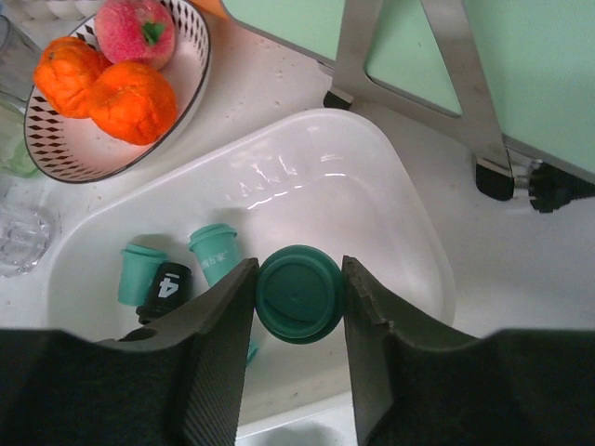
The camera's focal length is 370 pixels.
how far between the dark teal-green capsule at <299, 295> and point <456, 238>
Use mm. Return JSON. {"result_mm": 144}
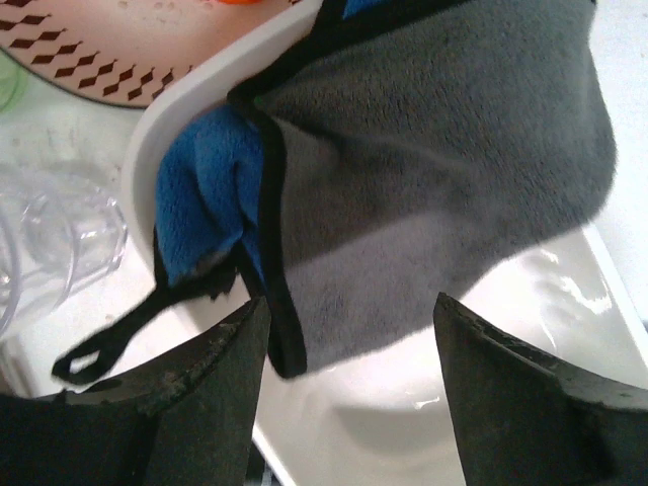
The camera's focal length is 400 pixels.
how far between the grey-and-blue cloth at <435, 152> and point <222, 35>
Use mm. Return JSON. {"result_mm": 128}
